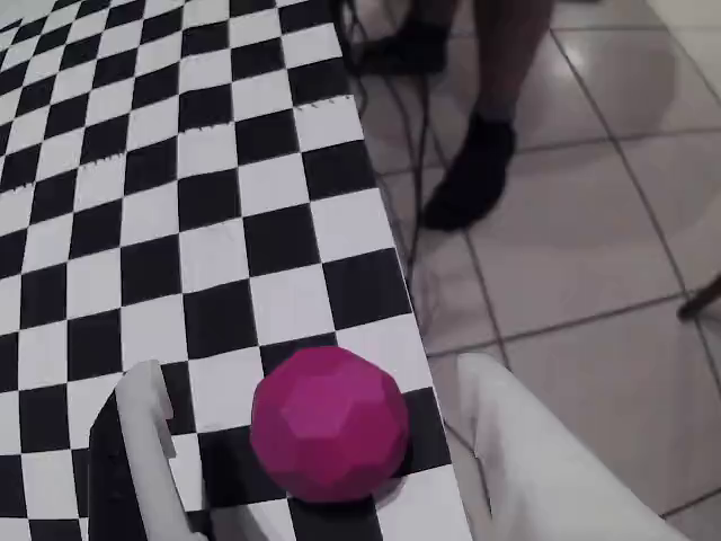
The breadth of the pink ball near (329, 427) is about 0.032 m.
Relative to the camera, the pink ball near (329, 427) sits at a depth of 0.113 m.
